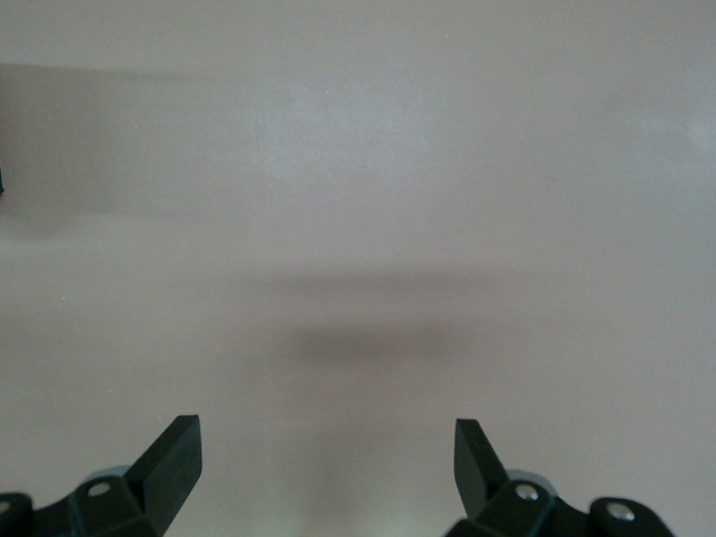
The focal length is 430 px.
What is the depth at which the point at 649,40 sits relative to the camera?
53.7cm

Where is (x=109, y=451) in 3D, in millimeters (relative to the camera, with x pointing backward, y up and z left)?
(-607, -257, 357)

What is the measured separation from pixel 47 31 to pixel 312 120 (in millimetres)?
334

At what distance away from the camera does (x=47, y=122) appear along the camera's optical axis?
0.536 meters

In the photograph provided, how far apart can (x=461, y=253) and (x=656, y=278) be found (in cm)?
27.3

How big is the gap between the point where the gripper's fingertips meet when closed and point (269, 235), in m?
0.429

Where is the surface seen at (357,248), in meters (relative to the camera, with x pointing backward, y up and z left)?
(-0.571, 0.028, 0.004)

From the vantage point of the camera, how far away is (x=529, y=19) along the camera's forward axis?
530 mm

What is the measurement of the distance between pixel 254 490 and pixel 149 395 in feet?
0.666

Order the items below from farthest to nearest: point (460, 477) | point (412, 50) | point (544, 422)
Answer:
point (544, 422) → point (412, 50) → point (460, 477)

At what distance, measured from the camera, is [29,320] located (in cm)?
57.6

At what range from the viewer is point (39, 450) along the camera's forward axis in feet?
1.984

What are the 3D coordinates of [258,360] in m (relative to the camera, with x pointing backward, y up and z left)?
(-0.591, -0.124, 0.139)

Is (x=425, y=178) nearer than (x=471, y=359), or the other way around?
(x=425, y=178)

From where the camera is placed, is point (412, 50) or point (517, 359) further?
point (517, 359)

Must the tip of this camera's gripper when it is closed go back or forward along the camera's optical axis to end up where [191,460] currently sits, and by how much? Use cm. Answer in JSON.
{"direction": "back", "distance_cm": 2.0}

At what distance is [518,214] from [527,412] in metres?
0.281

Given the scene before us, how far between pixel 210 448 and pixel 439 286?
39.3 centimetres

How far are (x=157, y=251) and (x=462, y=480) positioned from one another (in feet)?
1.738

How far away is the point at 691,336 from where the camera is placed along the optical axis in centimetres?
60.2

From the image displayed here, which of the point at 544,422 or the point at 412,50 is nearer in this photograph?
the point at 412,50

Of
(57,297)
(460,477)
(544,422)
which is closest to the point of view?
(460,477)

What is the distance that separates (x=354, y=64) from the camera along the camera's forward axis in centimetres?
53.4

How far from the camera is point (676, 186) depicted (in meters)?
0.567

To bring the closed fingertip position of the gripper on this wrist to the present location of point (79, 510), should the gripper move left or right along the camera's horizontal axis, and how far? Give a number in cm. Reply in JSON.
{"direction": "left", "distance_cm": 5.5}

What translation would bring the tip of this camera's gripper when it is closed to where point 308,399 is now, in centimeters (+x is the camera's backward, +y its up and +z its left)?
(-43.8, -12.1, 6.2)

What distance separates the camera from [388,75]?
537 mm
